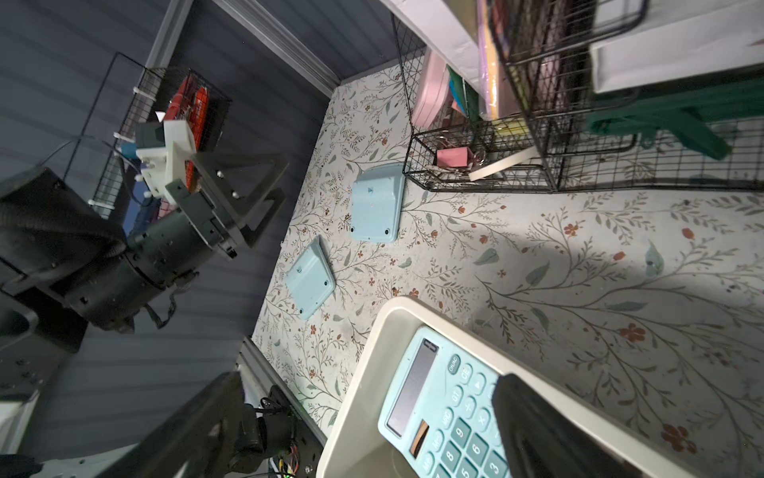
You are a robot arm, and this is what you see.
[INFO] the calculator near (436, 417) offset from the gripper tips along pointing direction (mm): 89
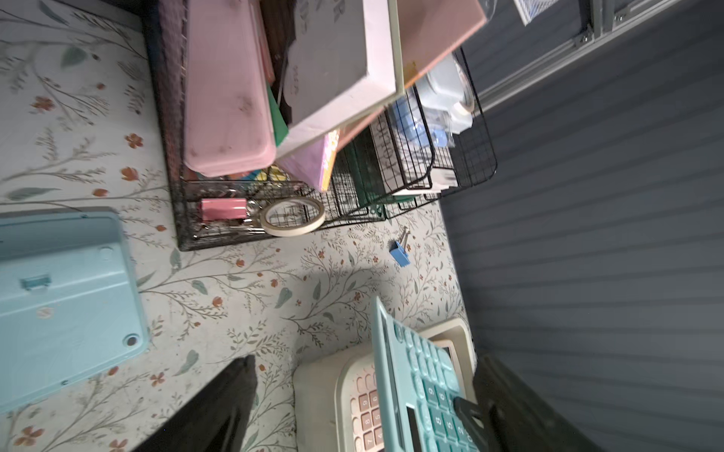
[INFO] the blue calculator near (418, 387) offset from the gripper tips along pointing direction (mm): 69
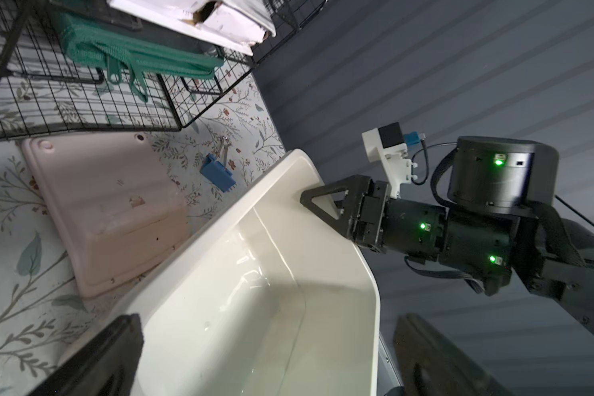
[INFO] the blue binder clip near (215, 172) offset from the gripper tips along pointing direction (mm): 289
